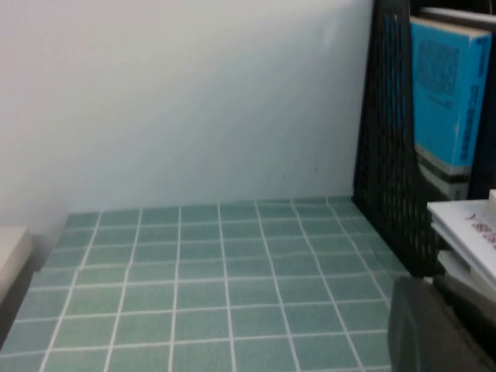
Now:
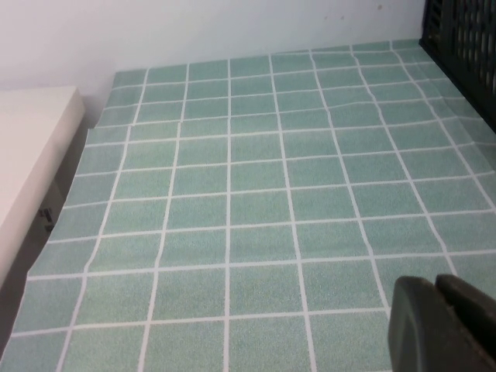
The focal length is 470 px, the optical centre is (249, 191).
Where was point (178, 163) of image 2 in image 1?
[123, 310]
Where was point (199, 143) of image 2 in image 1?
[146, 289]
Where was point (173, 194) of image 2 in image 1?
[115, 343]
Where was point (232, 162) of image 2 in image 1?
[177, 309]
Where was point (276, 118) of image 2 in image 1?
[222, 265]
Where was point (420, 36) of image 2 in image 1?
[352, 194]
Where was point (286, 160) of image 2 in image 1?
[230, 308]
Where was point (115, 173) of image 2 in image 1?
[56, 319]
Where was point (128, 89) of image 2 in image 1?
[79, 231]
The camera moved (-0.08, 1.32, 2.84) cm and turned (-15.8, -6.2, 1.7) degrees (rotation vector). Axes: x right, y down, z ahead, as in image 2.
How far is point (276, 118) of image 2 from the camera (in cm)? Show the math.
In image 1: (222, 265)
Lens distortion: small
With the camera's turn undone = (222, 265) rotated by (15.8, 6.2, -1.7) degrees = (273, 134)
Disparity in y = 134 - 118 = 16 px
Pixels from centre = 134 - 191 = -57 px
Depth = (focal length * move down - pixels from centre * move ahead) / disparity = (470 * 1.32 - (-57) * 2.84) / 16 = (620.4 - (-161.88)) / 16 = 782.28 / 16 = 48.9 cm
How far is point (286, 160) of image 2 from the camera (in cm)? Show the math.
In image 1: (230, 308)
Lens distortion: small
With the camera's turn undone = (230, 308) rotated by (15.8, 6.2, -1.7) degrees = (283, 176)
Disparity in y = 176 - 160 = 16 px
Pixels from centre = 176 - 191 = -15 px
Depth = (focal length * move down - pixels from centre * move ahead) / disparity = (470 * 1.32 - (-15) * 2.84) / 16 = (620.4 - (-42.6)) / 16 = 663 / 16 = 41.4 cm
